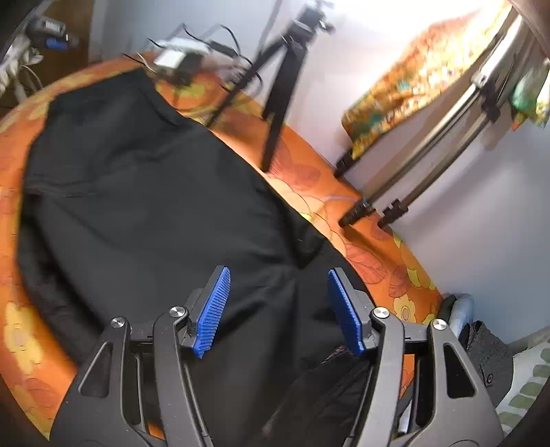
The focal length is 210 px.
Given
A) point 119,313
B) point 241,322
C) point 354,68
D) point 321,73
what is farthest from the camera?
point 321,73

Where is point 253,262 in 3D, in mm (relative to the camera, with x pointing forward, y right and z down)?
(181, -20, 38)

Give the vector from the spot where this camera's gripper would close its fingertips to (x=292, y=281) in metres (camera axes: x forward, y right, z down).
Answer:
(0.061, 0.014, 0.022)

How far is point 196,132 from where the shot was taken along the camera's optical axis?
228 mm

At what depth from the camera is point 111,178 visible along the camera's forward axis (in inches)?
6.57

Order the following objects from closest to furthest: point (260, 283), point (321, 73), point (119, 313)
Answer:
point (119, 313), point (260, 283), point (321, 73)

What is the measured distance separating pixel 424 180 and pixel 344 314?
0.822 feet

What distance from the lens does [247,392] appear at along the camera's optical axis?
0.407 ft

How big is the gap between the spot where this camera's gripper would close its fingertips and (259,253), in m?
0.060

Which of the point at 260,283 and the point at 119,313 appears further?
the point at 260,283

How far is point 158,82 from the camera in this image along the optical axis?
0.291m

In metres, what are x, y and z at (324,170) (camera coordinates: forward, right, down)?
(0.324, 0.078, -0.077)

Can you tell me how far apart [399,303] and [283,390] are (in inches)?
8.06

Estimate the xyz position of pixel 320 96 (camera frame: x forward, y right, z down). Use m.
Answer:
(0.287, 0.070, -0.192)

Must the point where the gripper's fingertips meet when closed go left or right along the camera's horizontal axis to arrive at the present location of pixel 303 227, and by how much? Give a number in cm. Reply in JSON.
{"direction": "right", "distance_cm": 2.5}

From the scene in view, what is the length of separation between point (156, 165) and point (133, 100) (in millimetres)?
159

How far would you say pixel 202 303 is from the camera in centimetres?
8.2

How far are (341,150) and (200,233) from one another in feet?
0.826

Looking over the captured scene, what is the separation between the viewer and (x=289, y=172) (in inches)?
11.23

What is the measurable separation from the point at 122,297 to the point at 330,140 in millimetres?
341

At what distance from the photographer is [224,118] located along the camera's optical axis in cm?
29.6

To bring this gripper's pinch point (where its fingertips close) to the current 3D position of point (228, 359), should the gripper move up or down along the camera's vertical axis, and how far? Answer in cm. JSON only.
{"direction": "down", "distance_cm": 7.3}

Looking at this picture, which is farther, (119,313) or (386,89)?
(386,89)

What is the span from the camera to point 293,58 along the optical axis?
7.17 inches

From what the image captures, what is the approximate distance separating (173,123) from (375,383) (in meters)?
0.294

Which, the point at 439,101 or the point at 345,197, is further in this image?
the point at 345,197

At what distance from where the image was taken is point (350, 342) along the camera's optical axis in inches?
2.78
